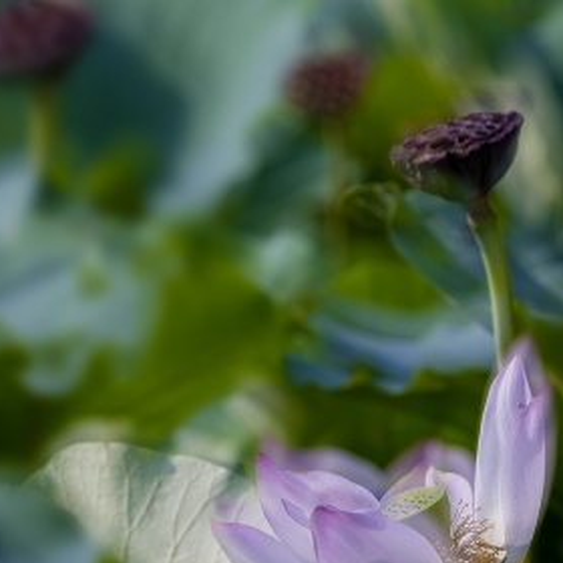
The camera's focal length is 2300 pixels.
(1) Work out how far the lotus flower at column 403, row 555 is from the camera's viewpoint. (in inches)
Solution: 54.3 in
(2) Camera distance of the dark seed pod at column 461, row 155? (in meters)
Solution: 1.489 m
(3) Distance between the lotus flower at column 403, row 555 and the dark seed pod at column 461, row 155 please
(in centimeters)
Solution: 27.8 cm
